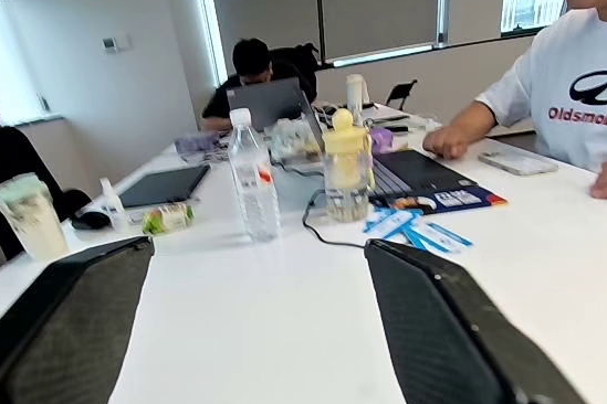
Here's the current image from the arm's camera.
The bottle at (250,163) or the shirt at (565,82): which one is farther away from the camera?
It would be the shirt.
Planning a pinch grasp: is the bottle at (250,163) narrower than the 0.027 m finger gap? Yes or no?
no
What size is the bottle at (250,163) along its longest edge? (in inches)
About 9.0 in.
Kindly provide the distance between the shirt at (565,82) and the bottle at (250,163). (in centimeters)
My estimate is 74.3 cm.
